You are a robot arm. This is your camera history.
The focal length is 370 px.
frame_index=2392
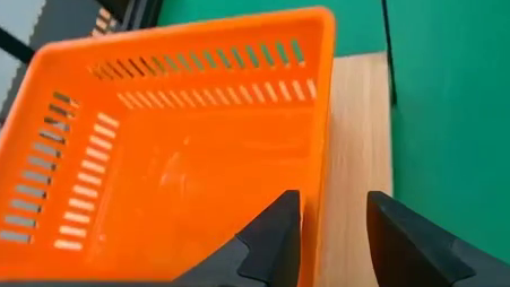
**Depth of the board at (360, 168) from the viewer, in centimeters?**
16.0 cm

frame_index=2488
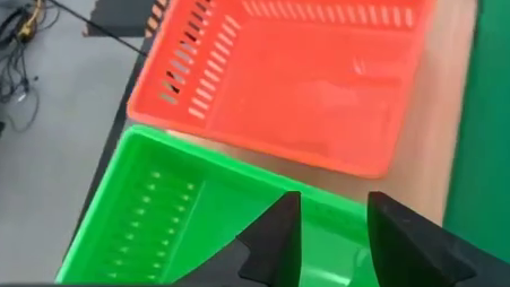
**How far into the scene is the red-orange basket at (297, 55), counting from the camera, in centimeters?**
23.9 cm

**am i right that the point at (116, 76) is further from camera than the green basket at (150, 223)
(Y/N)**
Y

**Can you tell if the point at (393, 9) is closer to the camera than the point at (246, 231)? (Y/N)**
N

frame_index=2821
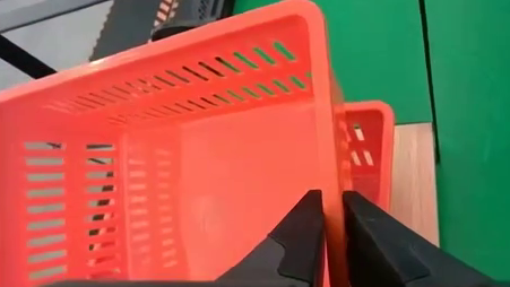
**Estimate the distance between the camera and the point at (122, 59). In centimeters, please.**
14.7 cm

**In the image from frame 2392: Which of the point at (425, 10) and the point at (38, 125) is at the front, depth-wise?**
The point at (38, 125)

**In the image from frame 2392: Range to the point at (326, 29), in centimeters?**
12.8 cm

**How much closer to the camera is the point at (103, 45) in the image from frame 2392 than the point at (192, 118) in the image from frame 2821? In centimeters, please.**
3.0 cm

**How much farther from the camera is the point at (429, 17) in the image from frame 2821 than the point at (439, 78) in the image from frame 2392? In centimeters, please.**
7.1 cm

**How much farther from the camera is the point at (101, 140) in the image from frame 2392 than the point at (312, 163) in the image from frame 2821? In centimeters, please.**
4.2 cm

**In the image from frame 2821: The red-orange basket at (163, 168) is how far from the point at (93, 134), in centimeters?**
4.1 cm

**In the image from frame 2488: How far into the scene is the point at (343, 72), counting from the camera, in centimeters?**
21.9 cm

